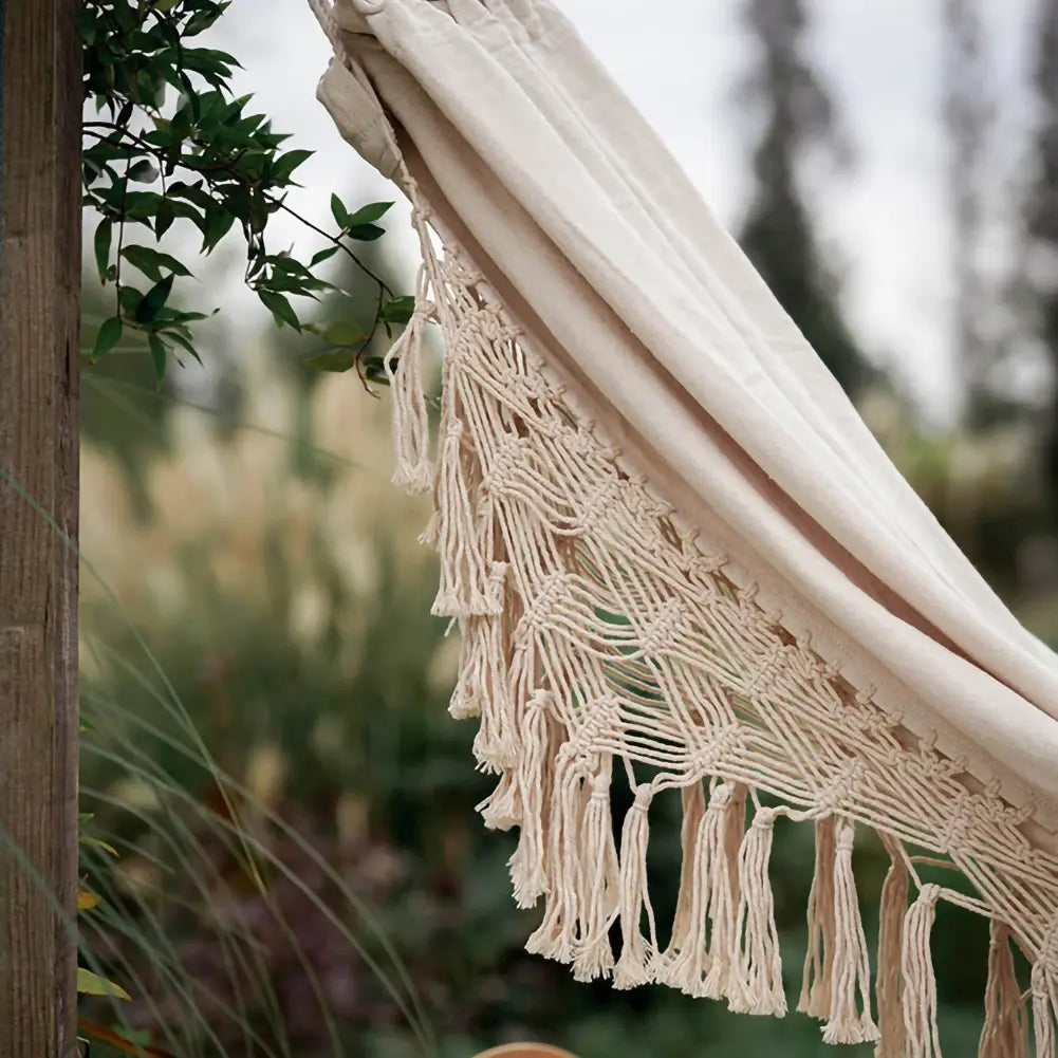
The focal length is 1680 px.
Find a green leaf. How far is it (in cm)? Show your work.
Position in the image: (152, 261)
Opposite edges: (122, 252), (189, 274)
Apparent span = √((189 − 122)² + (274 − 252)²) = 71 px
Actual span ≈ 4.1 cm
Distance = focal length × actual span / apparent span = 1680 × 4.1 / 71 = 97.0 cm
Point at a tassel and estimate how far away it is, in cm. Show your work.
Position in the image: (849, 952)
Opposite edges: (845, 819), (851, 1041)
Apparent span = √((851 − 845)² + (1041 − 819)²) = 222 px
Actual span ≈ 11.3 cm
Distance = focal length × actual span / apparent span = 1680 × 11.3 / 222 = 85.5 cm
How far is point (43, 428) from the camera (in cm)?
86.7
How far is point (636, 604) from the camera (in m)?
0.886
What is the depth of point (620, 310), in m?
0.870
